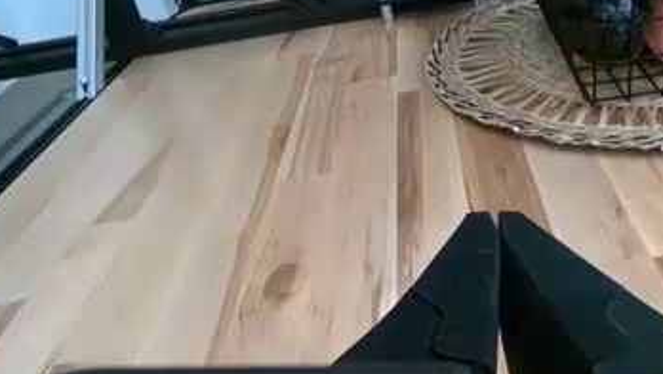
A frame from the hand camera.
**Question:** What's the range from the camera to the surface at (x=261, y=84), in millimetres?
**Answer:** I'd say 607 millimetres.

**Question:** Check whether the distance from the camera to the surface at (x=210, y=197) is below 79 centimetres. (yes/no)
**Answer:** Yes.

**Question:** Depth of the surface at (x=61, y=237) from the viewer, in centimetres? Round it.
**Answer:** That's 46 centimetres.

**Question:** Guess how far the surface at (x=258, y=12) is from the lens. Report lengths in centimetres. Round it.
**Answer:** About 76 centimetres.

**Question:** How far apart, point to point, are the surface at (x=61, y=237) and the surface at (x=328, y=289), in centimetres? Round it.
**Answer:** 21 centimetres or so.

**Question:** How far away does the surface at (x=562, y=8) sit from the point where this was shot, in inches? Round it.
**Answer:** 17 inches or so.

